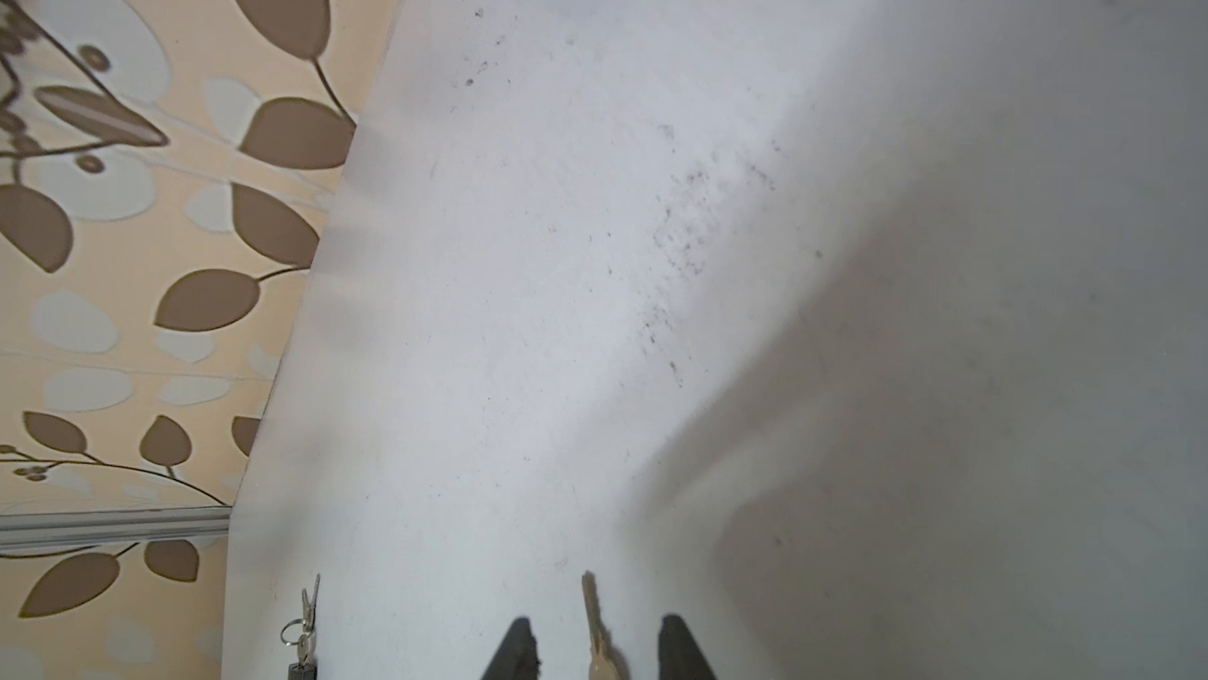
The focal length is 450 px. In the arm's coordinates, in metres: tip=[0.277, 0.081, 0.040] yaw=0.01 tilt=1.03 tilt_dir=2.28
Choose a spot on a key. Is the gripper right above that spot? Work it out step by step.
Key: at (602, 676)
Where the gripper would land: (681, 615)
Gap right in the image ≈ -0.027 m
Gap up in the image ≈ -0.018 m
Image right, in the arm's axes = (cos(yaw), sin(yaw)) = (cos(0.01), sin(0.01)) = (1.000, 0.010)
Image up, in the arm's axes = (-sin(yaw), cos(yaw)) = (-0.010, 1.000)
Move = gap right × image right + gap up × image up = -0.027 × (1.000, 0.010) + (-0.018) × (-0.010, 1.000) = (-0.027, -0.018) m
Target = tip + move = (0.277, 0.081) + (-0.027, -0.018) = (0.250, 0.063) m
Length of the move = √((-0.027)² + (-0.018)²) = 0.032 m
Lined up (within 0.02 m)? 0.032 ≥ 0.02, so no
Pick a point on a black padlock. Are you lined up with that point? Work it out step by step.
Black padlock: at (301, 676)
Where the gripper would land: (681, 615)
Gap right in the image ≈ -0.318 m
Gap up in the image ≈ -0.081 m
Image right, in the arm's axes = (cos(yaw), sin(yaw)) = (cos(0.01), sin(0.01)) = (1.000, 0.010)
Image up, in the arm's axes = (-sin(yaw), cos(yaw)) = (-0.010, 1.000)
Move = gap right × image right + gap up × image up = -0.318 × (1.000, 0.010) + (-0.081) × (-0.010, 1.000) = (-0.317, -0.084) m
Target = tip + move = (0.277, 0.081) + (-0.317, -0.084) = (-0.040, -0.003) m
Length of the move = √((-0.317)² + (-0.084)²) = 0.328 m
Lined up (within 0.02 m)? 0.328 ≥ 0.02, so no
